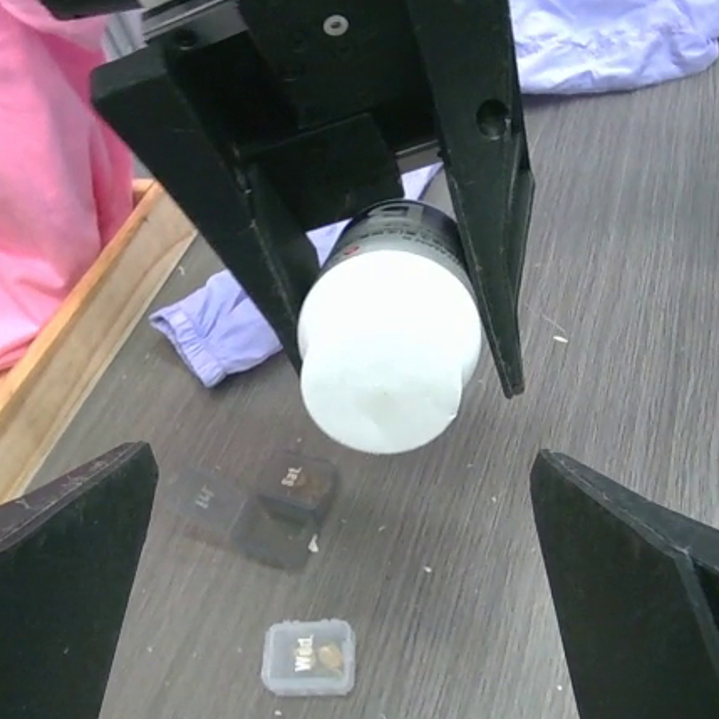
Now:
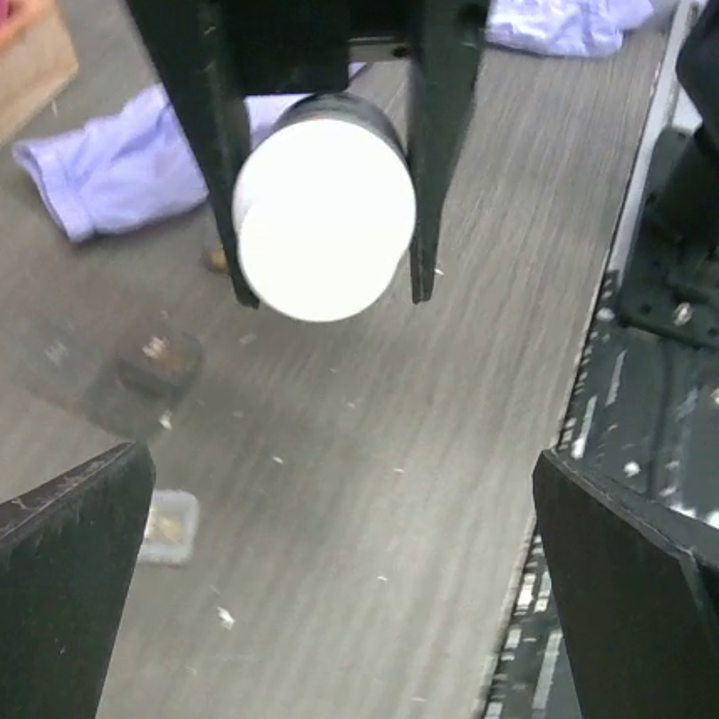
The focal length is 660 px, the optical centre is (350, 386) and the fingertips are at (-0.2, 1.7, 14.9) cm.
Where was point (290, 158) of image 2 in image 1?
[342, 292]
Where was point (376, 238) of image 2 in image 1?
[439, 352]
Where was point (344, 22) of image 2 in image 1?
[379, 144]
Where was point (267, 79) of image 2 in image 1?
[323, 212]
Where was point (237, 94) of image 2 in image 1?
[295, 235]
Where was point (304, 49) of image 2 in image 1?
[349, 177]
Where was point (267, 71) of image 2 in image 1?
[321, 205]
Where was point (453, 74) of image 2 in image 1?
[485, 170]
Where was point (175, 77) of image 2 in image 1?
[224, 242]
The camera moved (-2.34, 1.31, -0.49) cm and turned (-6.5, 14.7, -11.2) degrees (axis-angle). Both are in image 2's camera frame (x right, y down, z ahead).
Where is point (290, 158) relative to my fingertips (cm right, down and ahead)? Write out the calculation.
Same point in image 1: (342, 292)
Lens distortion: small
Corrected for the turn = (342, 292) rotated by (6.5, -14.7, 11.2) degrees = (195, 193)
Parallax in x = 195 - 290 = -95 px
Pixels from centre = 195 - 350 = -155 px
Depth = (focal length * move right - pixels from centre * move ahead) / parallax = (660 * (-2.34) - (-155) * (-0.49)) / (-95) = (-1544.4 - 75.95) / (-95) = -1620.35 / (-95) = 17.1 cm
Right of the camera = (x - centre x) * depth / focal length = (290 - 350) * 17.1 / 660 = -1.6 cm
Down from the camera = (y - centre y) * depth / focal length = (158 - 386) * 17.1 / 660 = -5.9 cm
Offset = (right, down, depth) - fingertips = (-1.6, -5.9, 17.1) - (-0.2, 1.7, 14.9) = (-1.4, -7.6, 2.2) cm
Between the fingers? no
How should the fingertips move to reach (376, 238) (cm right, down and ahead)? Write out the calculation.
Same point in image 1: (439, 352)
Lens distortion: small
Corrected for the turn = (439, 352) rotated by (6.5, -14.7, 11.2) degrees = (282, 278)
Parallax in x = 282 - 376 = -94 px
Pixels from centre = 282 - 350 = -68 px
Depth = (focal length * move right - pixels from centre * move ahead) / parallax = (660 * (-2.34) - (-68) * (-0.49)) / (-94) = (-1544.4 - 33.32) / (-94) = -1577.72 / (-94) = 16.8 cm
Right of the camera = (x - centre x) * depth / focal length = (376 - 350) * 16.8 / 660 = 0.7 cm
Down from the camera = (y - centre y) * depth / focal length = (238 - 386) * 16.8 / 660 = -3.8 cm
Offset = (right, down, depth) - fingertips = (0.7, -3.8, 16.8) - (-0.2, 1.7, 14.9) = (0.9, -5.5, 1.9) cm
Between the fingers? no
